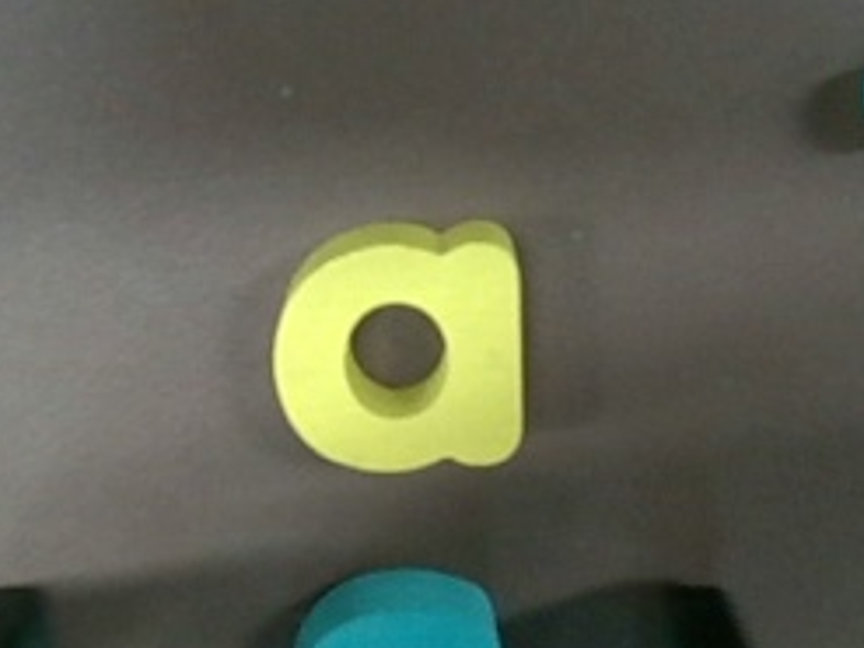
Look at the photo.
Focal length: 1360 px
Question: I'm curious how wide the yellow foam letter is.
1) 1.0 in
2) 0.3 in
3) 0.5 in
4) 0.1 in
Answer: 1) 1.0 in

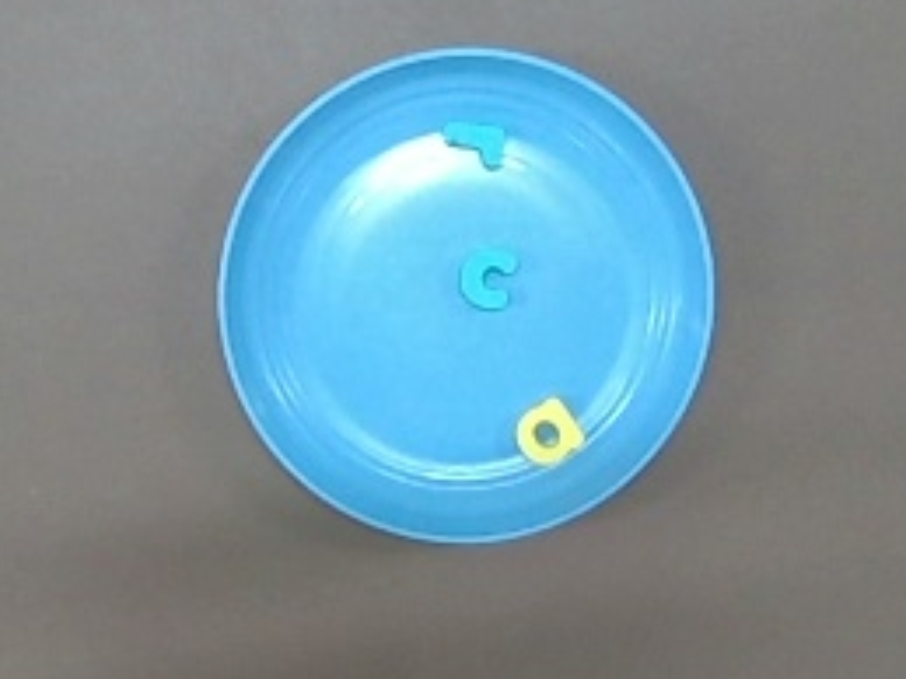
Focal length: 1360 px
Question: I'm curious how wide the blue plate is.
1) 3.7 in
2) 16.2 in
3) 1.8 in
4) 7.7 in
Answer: 4) 7.7 in

